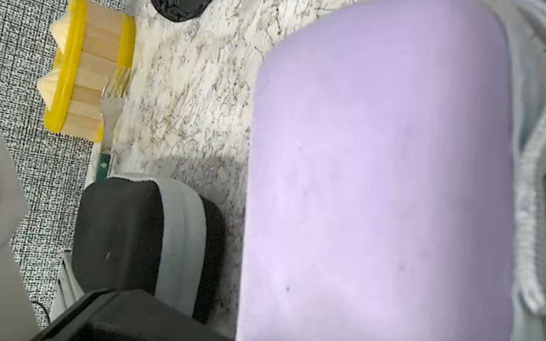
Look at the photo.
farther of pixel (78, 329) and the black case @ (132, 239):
black case @ (132, 239)
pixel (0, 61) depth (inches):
26.8
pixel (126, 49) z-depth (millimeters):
553
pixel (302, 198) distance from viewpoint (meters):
0.089
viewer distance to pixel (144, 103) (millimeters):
463
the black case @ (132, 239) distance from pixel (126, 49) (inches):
14.9
